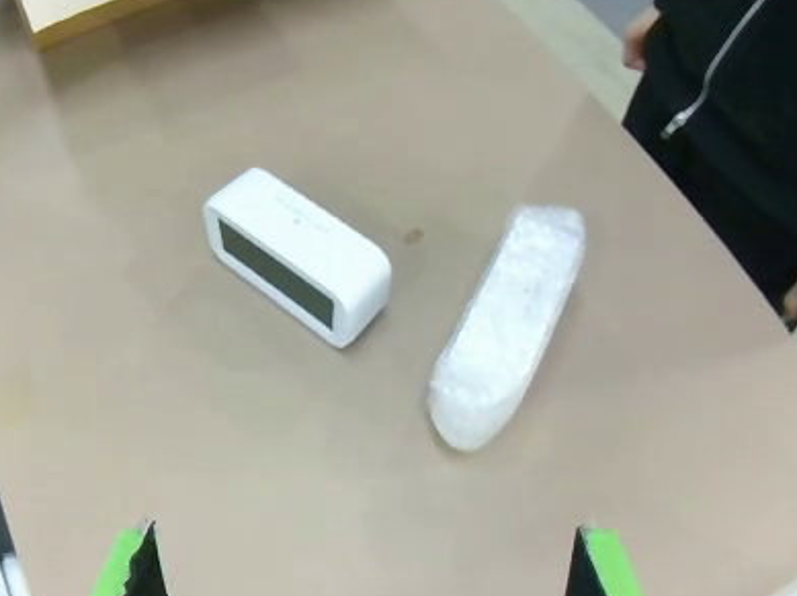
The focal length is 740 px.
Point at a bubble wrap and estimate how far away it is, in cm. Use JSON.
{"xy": [486, 365], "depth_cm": 43.0}
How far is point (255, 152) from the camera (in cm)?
61.7
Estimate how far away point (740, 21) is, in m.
0.565
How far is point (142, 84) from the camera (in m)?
0.664
